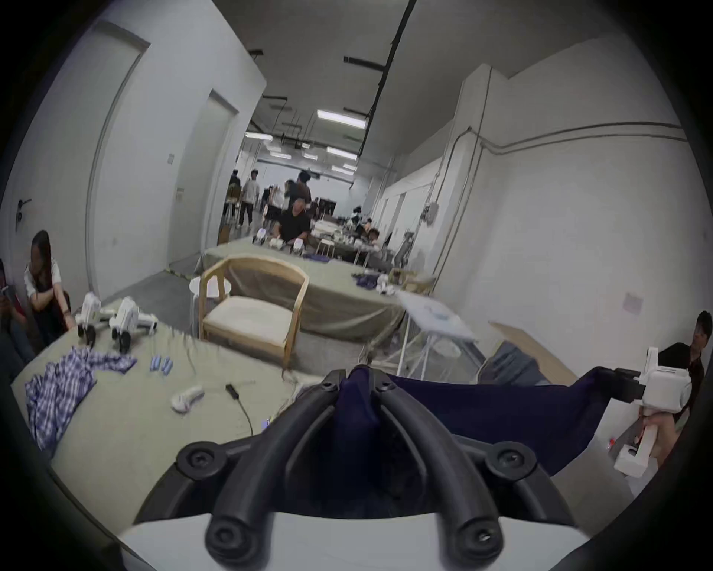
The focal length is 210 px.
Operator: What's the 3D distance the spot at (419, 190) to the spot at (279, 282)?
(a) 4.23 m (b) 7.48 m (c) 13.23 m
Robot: a
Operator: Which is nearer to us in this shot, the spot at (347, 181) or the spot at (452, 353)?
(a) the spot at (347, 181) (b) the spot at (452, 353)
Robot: b
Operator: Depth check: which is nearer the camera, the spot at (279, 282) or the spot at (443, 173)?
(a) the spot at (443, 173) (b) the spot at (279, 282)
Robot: b
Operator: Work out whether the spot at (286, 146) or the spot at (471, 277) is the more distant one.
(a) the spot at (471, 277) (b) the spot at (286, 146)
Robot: b
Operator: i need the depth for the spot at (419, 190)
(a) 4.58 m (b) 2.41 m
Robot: a
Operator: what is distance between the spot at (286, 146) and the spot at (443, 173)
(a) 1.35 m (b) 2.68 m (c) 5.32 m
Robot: c
